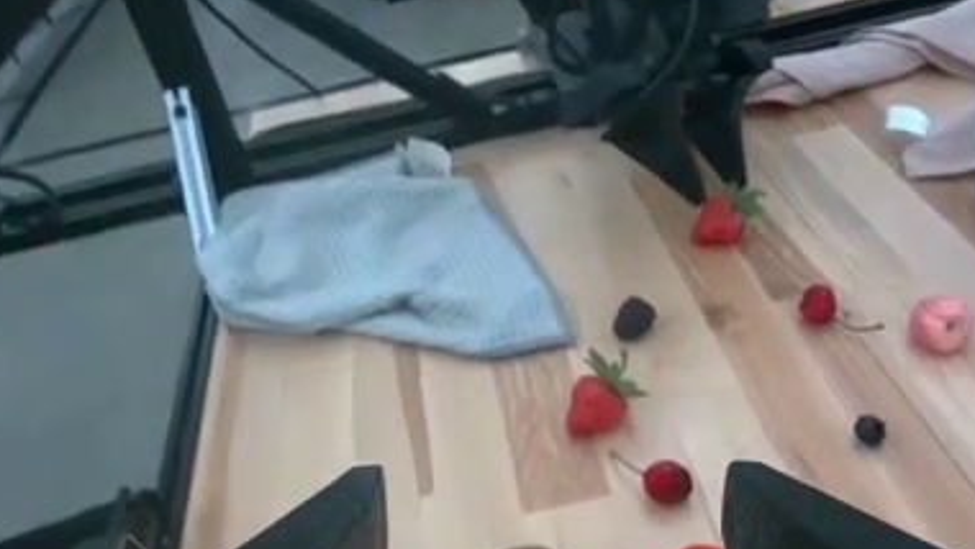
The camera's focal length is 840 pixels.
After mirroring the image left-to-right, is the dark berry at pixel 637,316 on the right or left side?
Left.

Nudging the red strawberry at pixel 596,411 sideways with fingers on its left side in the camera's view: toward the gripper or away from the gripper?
Away from the gripper.

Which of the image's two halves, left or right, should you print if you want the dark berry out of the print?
Left.

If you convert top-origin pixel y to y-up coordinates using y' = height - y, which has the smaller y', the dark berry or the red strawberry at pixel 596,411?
The red strawberry.

